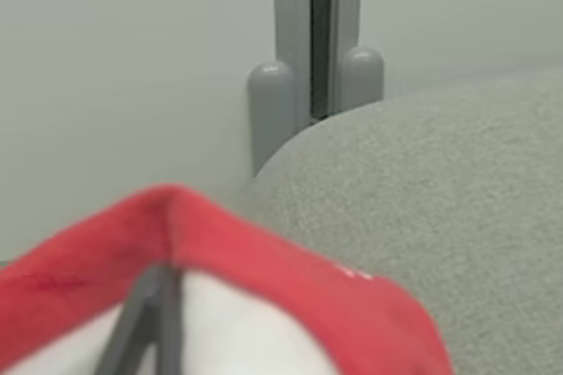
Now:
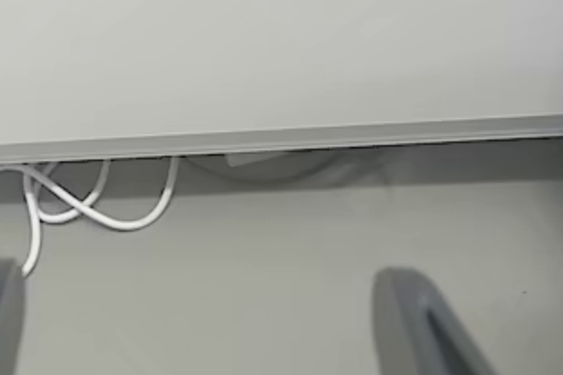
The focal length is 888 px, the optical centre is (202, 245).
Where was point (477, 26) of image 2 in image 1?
[166, 160]
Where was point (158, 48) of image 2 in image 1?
out of view
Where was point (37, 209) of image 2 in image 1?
out of view
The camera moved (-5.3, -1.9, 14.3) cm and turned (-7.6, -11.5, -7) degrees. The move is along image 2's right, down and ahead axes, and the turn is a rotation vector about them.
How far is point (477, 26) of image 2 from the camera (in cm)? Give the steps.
Same point in image 1: (166, 160)
Lens distortion: small
Without the rotation = (166, 160) rotated by (7.6, 11.5, 7) degrees = (365, 44)
Disparity in x = 365 − 477 = -112 px
Pixels from centre = 365 − 202 = 163 px
Depth = (focal length × move right − pixels from centre × move ahead) / disparity = (888 × (-5.3) − 163 × 14.3) / (-112) = (-4706.4 − 2330.9) / (-112) = -7037.3 / (-112) = 62.8 cm
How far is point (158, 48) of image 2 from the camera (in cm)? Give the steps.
Same point in image 1: out of view, so can't triangulate
Depth by eye ≈ 65.4 cm
